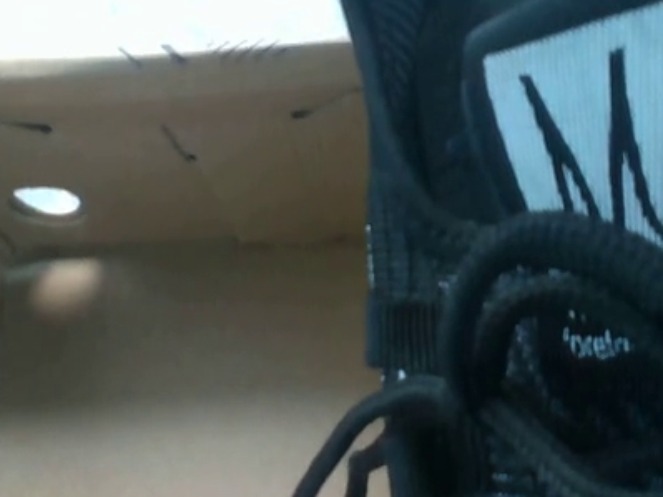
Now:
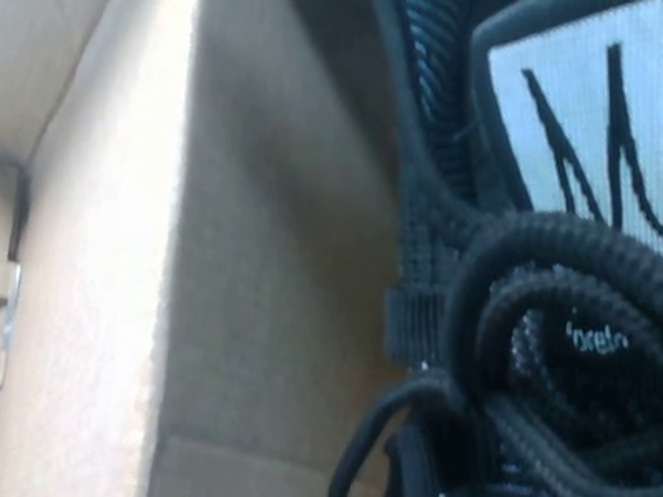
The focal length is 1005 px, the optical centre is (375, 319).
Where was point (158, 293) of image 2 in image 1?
out of view
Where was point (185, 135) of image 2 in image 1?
out of view
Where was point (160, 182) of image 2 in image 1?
out of view
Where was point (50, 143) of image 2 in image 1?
out of view
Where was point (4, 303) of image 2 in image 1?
out of view
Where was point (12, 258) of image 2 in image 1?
out of view
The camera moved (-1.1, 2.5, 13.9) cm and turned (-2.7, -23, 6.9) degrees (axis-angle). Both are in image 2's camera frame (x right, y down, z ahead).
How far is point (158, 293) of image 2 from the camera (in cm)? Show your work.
Match in image 1: out of view, so can't triangulate
Depth: about 19.3 cm
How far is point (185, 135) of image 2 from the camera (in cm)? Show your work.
Match in image 1: out of view, so can't triangulate
Depth: about 20.3 cm
